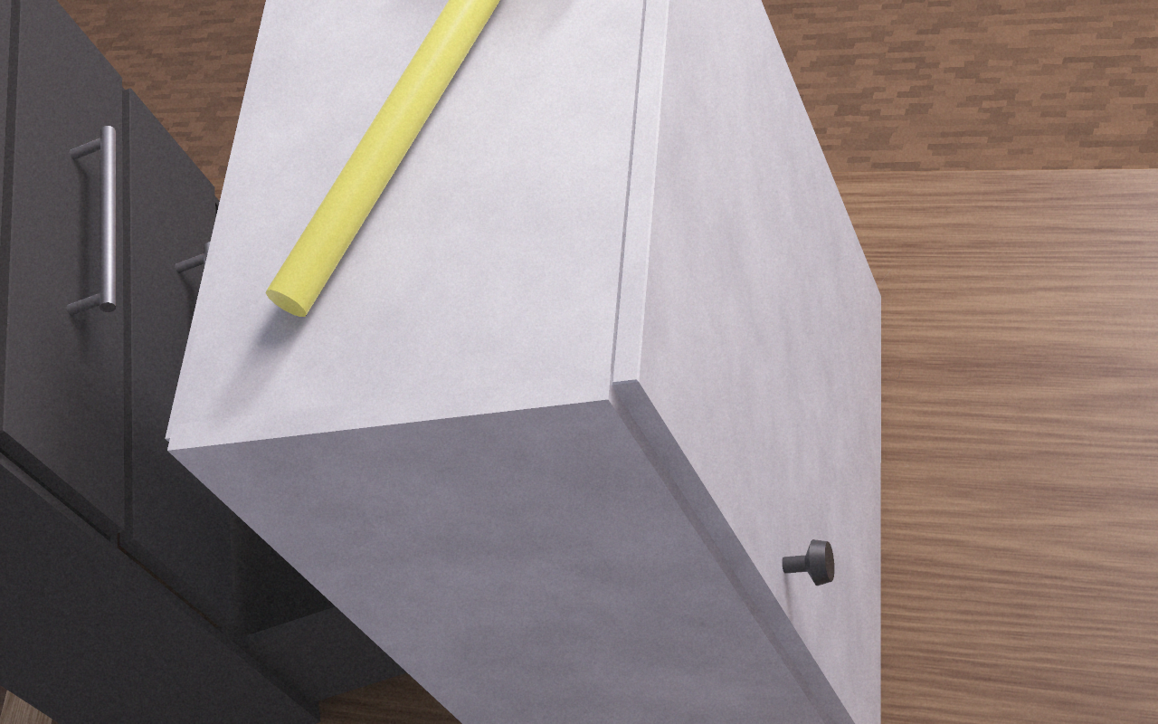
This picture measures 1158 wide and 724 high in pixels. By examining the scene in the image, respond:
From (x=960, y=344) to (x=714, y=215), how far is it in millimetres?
471

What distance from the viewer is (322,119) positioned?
1.079 m

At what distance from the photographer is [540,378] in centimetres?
92.4

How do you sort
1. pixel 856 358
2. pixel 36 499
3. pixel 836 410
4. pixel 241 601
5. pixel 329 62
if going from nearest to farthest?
1. pixel 329 62
2. pixel 36 499
3. pixel 836 410
4. pixel 856 358
5. pixel 241 601

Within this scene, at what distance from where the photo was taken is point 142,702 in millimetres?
1432

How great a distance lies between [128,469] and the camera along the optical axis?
4.293ft

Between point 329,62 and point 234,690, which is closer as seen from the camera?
point 329,62

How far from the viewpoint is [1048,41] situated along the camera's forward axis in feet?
9.181

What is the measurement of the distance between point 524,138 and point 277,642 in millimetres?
560

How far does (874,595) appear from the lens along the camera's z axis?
136.2 centimetres

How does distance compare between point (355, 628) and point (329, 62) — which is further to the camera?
point (355, 628)

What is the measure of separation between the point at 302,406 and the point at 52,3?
2.015 feet

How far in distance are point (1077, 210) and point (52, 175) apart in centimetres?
79.5

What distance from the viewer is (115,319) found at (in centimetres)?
135.8

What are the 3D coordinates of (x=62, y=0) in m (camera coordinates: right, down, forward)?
(-1.027, -0.719, 3.724)

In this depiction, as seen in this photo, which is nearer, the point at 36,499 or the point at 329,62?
the point at 329,62

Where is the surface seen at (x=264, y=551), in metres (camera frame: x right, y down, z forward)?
(-0.269, 0.162, 1.599)

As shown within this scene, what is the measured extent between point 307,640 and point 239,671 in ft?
0.183

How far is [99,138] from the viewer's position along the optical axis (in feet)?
4.506

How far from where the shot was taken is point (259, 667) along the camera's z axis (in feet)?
4.675

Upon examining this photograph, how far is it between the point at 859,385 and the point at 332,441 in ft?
1.809

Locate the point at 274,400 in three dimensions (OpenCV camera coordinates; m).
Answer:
(-0.159, 0.020, 0.978)

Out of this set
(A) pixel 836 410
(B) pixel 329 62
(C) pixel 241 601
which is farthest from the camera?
(C) pixel 241 601
